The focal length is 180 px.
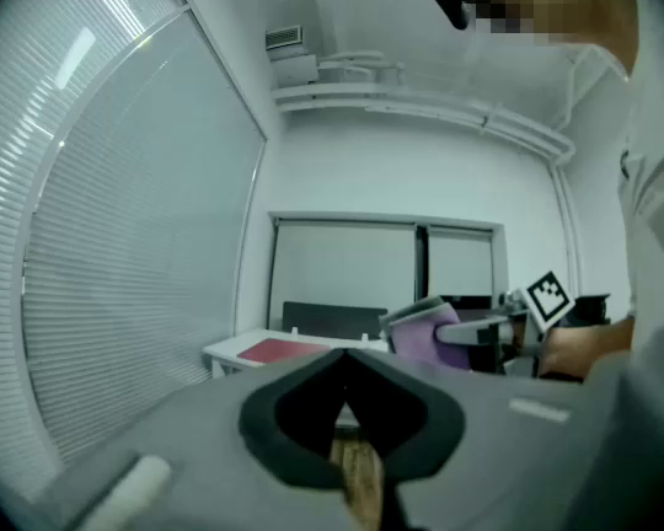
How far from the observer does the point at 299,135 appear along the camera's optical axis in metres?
1.733

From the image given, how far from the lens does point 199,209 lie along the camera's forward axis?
88.6 centimetres

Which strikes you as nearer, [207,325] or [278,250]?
[207,325]

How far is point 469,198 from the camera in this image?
55.28 inches

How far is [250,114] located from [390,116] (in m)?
1.459

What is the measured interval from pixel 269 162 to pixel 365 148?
3.069 ft

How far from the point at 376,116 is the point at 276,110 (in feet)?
3.526

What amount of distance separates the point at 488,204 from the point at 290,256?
1.938 meters

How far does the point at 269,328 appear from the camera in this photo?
1.627m

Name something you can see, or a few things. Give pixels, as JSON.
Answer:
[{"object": "vent", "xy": [283, 38]}, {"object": "white ceiling", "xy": [379, 9]}]

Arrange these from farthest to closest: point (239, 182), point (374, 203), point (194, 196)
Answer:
point (374, 203) > point (239, 182) > point (194, 196)

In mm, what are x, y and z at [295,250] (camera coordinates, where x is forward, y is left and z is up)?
(1695, 337, 142)

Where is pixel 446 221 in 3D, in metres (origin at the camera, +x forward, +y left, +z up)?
(1.485, -1.037, 0.390)

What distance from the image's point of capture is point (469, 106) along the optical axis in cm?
115.4

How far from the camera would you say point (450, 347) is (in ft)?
0.799

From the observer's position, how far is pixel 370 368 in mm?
84

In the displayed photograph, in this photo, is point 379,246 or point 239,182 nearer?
point 239,182

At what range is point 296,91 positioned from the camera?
1290 mm
